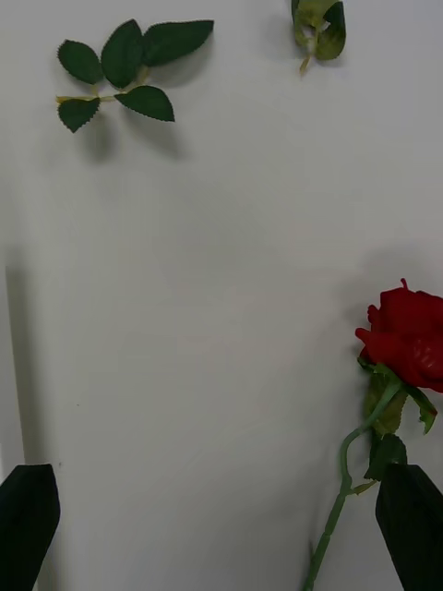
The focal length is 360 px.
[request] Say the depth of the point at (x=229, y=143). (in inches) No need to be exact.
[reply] 11 inches
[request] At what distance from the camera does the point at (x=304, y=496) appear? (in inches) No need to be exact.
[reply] 10 inches
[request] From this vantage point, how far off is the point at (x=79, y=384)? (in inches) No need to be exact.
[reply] 10 inches
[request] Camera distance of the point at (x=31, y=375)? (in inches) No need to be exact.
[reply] 10 inches
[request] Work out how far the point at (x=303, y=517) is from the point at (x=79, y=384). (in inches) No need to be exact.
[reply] 7 inches
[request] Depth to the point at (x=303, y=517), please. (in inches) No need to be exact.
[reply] 10 inches
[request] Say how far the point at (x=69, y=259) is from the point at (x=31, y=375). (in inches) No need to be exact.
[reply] 3 inches
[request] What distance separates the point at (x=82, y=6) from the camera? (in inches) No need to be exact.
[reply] 11 inches
